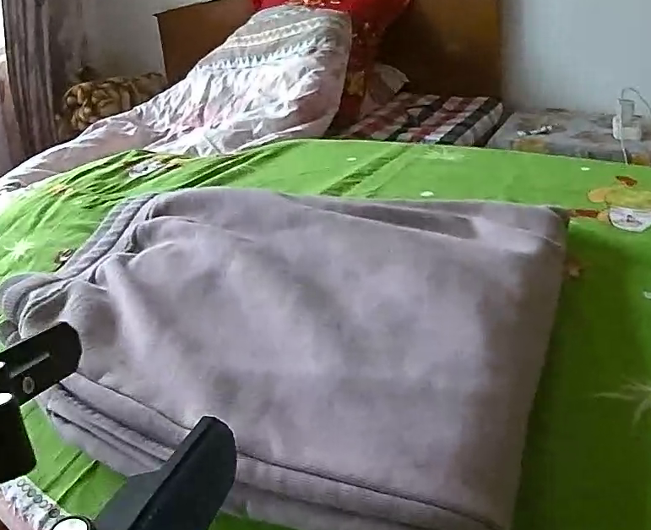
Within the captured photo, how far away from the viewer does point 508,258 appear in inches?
10.88

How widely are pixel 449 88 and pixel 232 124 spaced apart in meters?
0.789

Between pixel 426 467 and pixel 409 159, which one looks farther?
pixel 409 159

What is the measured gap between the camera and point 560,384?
24.0 centimetres

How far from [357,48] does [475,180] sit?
1.084 m

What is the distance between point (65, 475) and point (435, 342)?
0.205m

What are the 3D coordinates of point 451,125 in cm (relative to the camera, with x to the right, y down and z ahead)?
(32.9, -37.9, 134.4)

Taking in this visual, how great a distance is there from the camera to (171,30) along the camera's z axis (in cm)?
211.4

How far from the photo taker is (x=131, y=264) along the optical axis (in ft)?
1.039

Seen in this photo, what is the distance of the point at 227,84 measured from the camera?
4.956ft

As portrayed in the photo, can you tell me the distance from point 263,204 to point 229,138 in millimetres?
912

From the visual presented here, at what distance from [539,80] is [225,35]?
1.257m

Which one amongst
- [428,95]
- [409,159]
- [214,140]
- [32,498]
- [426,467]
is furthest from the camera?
[428,95]

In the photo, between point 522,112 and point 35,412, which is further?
point 522,112

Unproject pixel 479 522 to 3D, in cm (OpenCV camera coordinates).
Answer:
(4.5, 8.2, 14.6)

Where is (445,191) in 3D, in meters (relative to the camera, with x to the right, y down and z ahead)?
(0.115, -0.072, 0.491)

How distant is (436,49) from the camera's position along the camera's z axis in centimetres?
160.0

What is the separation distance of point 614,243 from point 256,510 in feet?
1.057

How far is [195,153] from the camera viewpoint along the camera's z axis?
3.795 feet

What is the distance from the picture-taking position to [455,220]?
340 mm

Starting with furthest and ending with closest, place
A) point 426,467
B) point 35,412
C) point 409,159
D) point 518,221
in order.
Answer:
point 409,159 > point 518,221 > point 35,412 > point 426,467

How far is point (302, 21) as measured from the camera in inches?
56.18

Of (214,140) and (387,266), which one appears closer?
(387,266)
